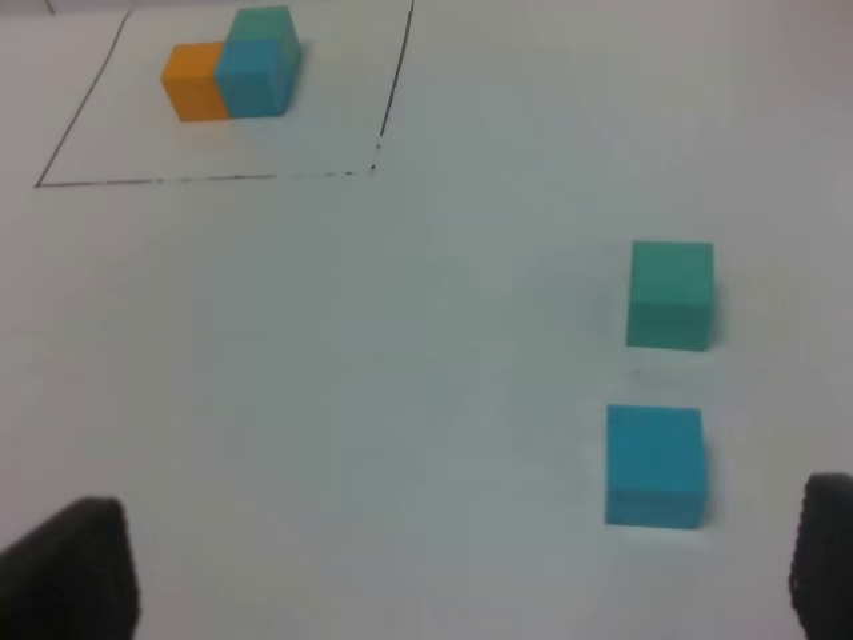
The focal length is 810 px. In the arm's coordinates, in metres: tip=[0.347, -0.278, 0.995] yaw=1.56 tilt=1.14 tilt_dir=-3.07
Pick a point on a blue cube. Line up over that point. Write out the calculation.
Blue cube: pixel (655, 466)
Where the gripper would land: below the image
Gap right in the image ≈ 0.069 m
Gap up in the image ≈ 0.128 m
Image right, in the arm's axes = (cos(yaw), sin(yaw)) = (cos(1.56), sin(1.56)) = (0.011, 1.000)
Image up, in the arm's axes = (-sin(yaw), cos(yaw)) = (-1.000, 0.011)
Move = gap right × image right + gap up × image up = 0.069 × (0.011, 1.000) + 0.128 × (-1.000, 0.011) = (-0.127, 0.070) m
Target = tip + move = (0.347, -0.278) + (-0.127, 0.070) = (0.220, -0.208) m
Length of the move = √((-0.127)² + 0.070²) = 0.145 m
Lined up to begin with (within 0.02 m)? 0.145 ≥ 0.02, so no
